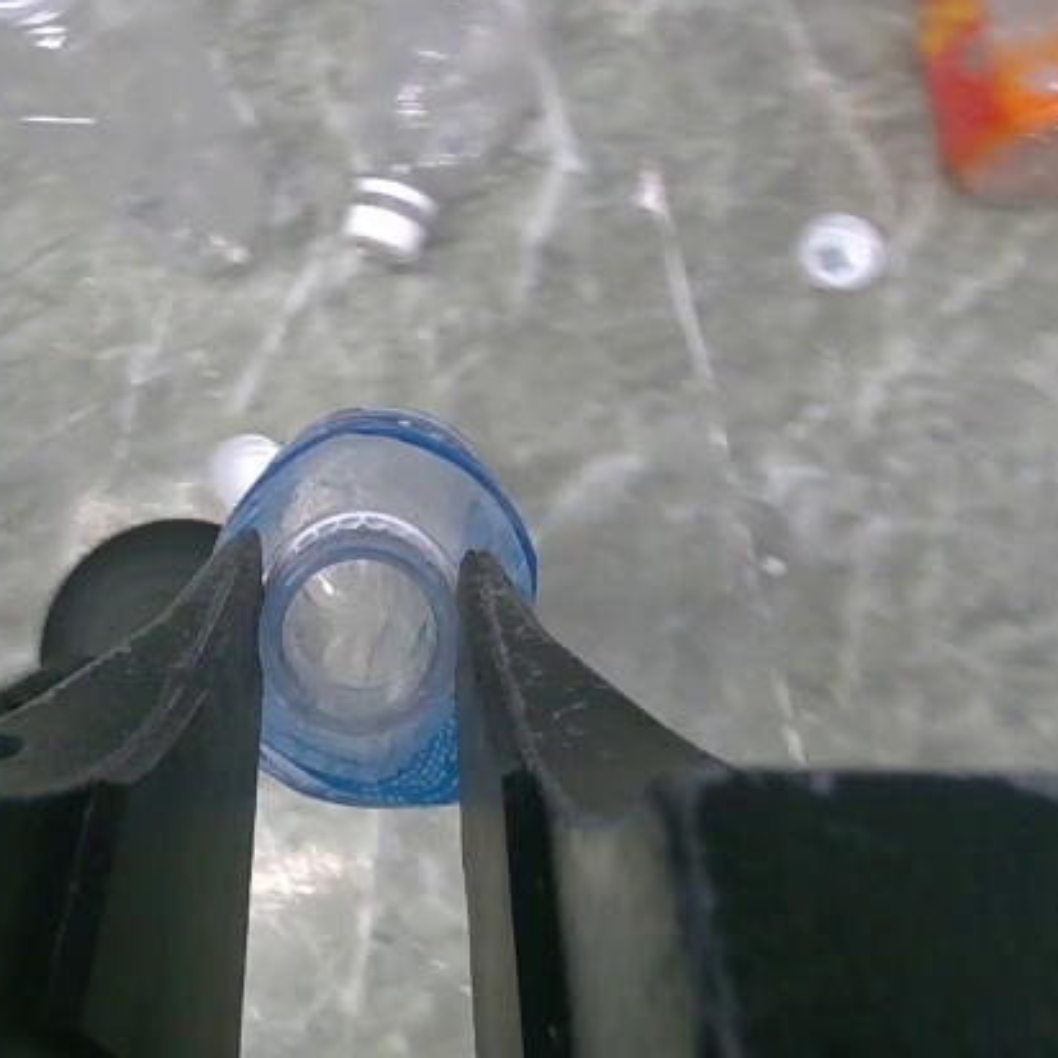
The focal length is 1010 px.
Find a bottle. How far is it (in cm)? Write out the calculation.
Pixel: (473, 3)
Edges: (388, 3), (531, 51)
Span in pixels = √((531 - 388)² + (51 - 3)²) = 151 px
Physical span ≈ 6.6 cm
Distance from the camera = focal length × physical span / span in pixels = 1010 × 6.6 / 151 = 44.1 cm
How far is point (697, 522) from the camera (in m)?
0.411
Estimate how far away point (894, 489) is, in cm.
41.0
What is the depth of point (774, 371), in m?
0.416
